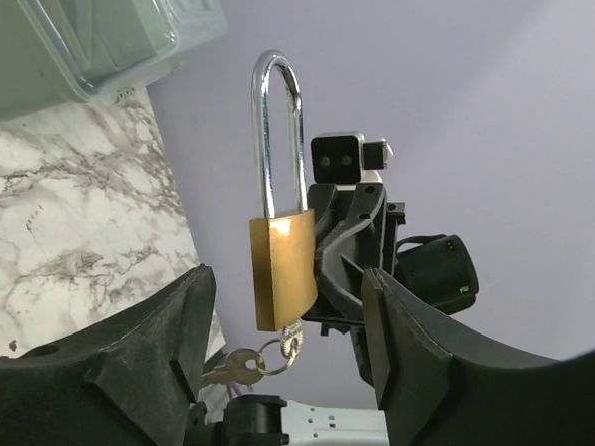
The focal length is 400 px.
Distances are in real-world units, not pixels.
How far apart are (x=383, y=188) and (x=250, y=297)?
1.928ft

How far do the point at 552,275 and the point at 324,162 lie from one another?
1.996 feet

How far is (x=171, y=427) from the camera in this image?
0.331ft

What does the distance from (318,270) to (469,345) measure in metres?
0.117

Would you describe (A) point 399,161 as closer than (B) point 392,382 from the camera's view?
No

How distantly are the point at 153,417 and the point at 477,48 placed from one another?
0.819 m

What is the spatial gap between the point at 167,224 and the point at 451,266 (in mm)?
530

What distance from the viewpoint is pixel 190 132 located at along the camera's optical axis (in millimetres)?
833

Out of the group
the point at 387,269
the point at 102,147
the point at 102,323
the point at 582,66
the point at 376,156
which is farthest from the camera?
the point at 582,66

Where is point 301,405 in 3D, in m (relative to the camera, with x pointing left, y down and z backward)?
(-0.005, 0.238, -0.508)

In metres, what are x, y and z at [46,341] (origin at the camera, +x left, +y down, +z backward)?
(0.244, 0.115, -0.384)

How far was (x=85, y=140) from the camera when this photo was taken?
55.4 cm

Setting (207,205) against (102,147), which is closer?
(102,147)

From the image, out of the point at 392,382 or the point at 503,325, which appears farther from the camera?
the point at 503,325

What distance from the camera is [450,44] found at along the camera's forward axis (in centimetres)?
73.2

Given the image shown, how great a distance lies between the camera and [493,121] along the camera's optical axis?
0.721 m

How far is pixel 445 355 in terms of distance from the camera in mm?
68

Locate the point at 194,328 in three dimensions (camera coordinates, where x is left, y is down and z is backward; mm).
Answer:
(31, 32, -120)

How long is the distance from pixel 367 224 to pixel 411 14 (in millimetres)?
657

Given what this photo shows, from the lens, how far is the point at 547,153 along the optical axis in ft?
2.311

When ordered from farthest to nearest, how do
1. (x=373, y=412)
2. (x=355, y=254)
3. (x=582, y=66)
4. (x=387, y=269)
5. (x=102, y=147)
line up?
(x=582, y=66) → (x=102, y=147) → (x=373, y=412) → (x=387, y=269) → (x=355, y=254)

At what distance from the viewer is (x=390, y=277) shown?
12.9cm

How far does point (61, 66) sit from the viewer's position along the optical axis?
0.362 metres
